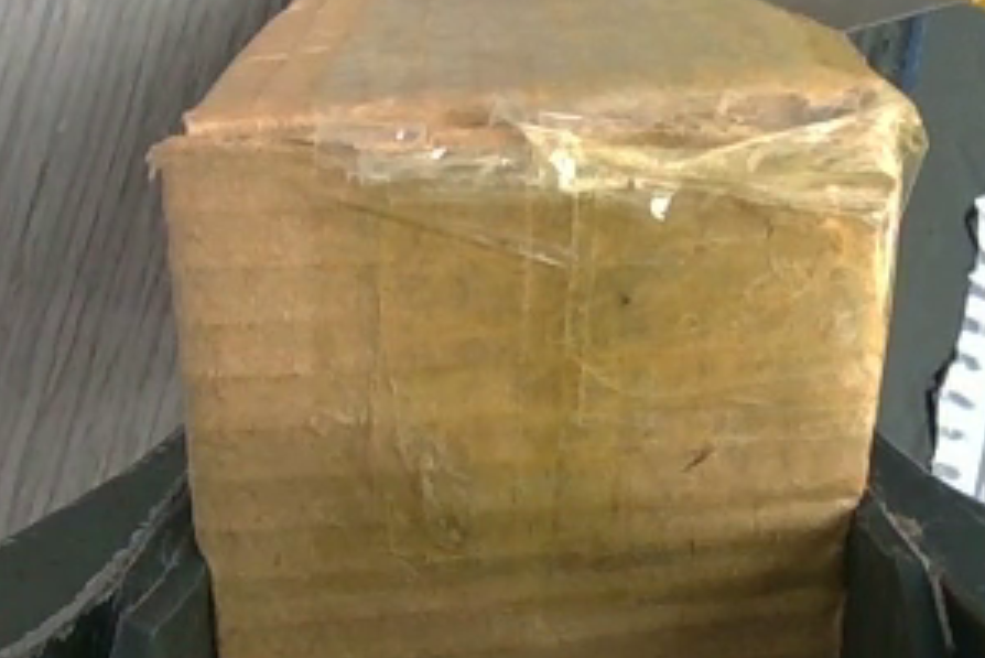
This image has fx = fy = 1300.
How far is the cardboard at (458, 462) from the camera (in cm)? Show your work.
Actual span ≈ 5.0 cm
Opposite edges: (193, 462), (864, 462)
Span in pixels = 864 − 193 = 671 px
Depth = focal length × actual span ÷ span in pixels = 1300 × 5.0 ÷ 671 = 9.7 cm
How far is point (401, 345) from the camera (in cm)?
9.3
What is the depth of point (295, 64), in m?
0.105
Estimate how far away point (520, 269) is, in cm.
9.2
